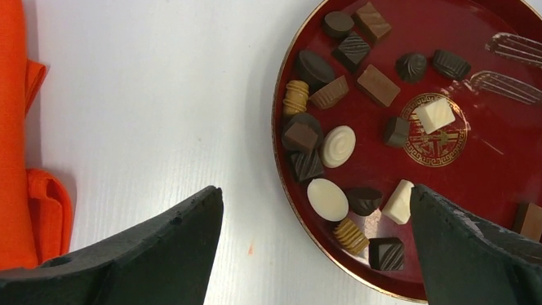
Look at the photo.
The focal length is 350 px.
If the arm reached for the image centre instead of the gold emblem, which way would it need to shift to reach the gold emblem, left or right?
right
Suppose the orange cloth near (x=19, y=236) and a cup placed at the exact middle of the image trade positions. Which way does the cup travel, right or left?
left
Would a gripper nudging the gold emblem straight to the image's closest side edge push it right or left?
right
